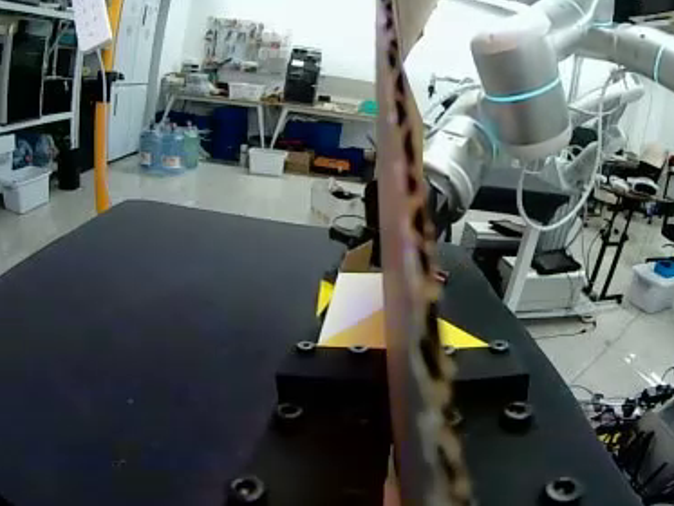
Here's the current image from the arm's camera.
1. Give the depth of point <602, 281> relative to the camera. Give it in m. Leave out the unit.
2.11
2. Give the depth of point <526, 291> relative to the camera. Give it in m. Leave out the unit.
1.67
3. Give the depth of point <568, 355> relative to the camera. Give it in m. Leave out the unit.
1.54
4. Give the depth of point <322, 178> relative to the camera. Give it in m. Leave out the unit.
4.13
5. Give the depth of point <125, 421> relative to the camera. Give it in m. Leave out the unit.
0.26
